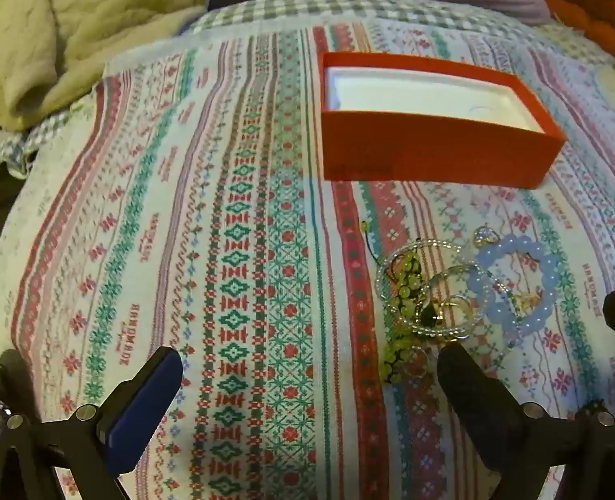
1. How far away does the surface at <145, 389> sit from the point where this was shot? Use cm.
7.5 centimeters
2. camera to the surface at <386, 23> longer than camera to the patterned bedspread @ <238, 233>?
yes
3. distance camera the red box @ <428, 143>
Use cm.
16.4 centimeters
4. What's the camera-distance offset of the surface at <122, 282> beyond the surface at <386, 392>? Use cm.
3.6 centimeters
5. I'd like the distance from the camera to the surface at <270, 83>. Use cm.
26.2 centimeters
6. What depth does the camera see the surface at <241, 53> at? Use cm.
30.6 centimeters
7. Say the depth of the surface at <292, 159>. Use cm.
20.4 centimeters
